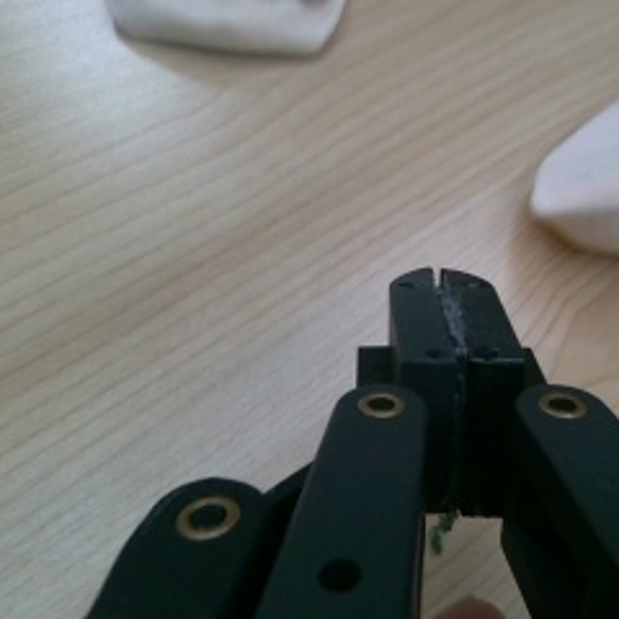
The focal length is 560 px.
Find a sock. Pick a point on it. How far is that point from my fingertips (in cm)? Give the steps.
Where the fingertips would meet: at (431, 319), depth ≈ 11.2 cm
Sock: at (254, 27), depth ≈ 17.4 cm
Forward = object depth − fingertip depth = 17.4 − 11.2 = 6.2 cm
Right of the fingertips ≈ -5.0 cm
Down from the fingertips ≈ -9.0 cm
Distance = √(forward² + right² + down²) = √(6.2² + (-5.0)² + (-9.0)²) = 12.0 cm
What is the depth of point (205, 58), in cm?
17.9
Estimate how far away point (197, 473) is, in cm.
11.6
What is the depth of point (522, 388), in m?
0.082
